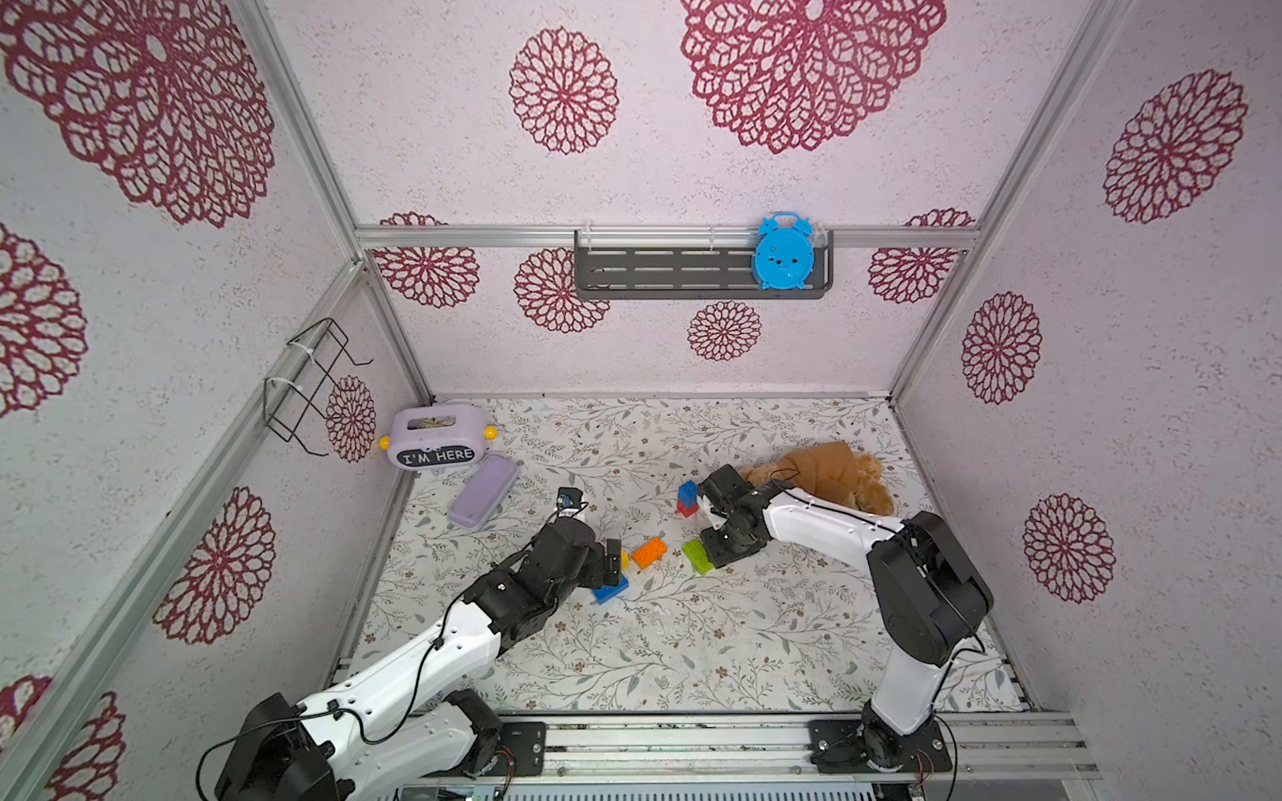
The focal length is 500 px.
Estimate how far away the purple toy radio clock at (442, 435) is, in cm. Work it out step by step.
Real size ≈ 23.0 cm
Opposite edges: (388, 435), (497, 435)
Apparent size = 497 - 388 = 109 px
Distance from the camera = focal length * real size / apparent size = 500 * 23.0 / 109 = 105.5 cm
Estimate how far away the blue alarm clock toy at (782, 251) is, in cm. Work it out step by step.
Real size ≈ 11.0 cm
Opposite edges: (752, 251), (812, 251)
Apparent size = 812 - 752 = 60 px
Distance from the camera = focal length * real size / apparent size = 500 * 11.0 / 60 = 91.7 cm
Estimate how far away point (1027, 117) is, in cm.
81.1
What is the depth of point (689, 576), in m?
0.94
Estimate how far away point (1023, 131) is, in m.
0.82
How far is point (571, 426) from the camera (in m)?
1.18
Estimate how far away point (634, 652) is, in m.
0.85
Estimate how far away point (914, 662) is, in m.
0.55
